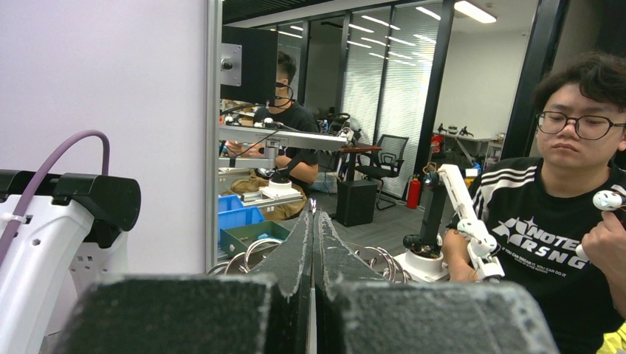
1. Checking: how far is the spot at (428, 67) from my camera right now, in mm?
3983
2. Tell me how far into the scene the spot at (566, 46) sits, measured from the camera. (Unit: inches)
118.8
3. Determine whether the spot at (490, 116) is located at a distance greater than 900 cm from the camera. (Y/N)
N
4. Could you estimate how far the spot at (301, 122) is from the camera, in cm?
163.8
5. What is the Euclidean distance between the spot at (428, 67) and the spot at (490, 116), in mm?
1000
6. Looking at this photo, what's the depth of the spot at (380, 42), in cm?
433.9
